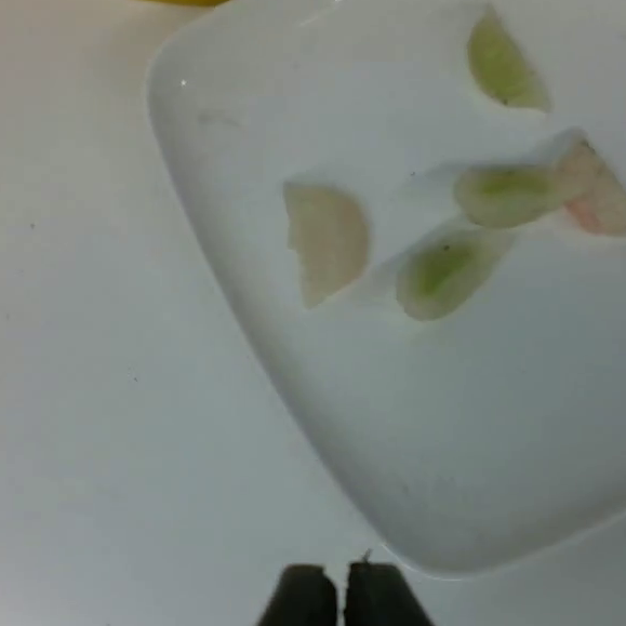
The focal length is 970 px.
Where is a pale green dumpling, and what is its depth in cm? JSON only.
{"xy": [507, 80], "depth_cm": 39.5}
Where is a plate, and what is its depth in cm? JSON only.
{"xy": [507, 421], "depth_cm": 36.9}
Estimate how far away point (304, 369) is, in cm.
36.1
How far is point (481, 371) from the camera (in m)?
0.371
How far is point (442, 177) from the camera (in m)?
0.385
